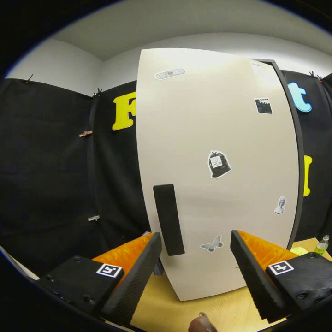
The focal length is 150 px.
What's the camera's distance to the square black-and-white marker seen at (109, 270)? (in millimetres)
I'd say 70 millimetres.
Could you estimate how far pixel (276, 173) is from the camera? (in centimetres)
About 25.7 centimetres from the camera.
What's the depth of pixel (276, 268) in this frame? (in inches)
Roughly 2.0 inches.
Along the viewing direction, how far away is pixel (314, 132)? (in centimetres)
Depth: 60.6 centimetres.
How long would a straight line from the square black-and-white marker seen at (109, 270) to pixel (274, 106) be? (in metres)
Close to 0.409 metres.
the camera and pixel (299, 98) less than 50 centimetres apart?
no
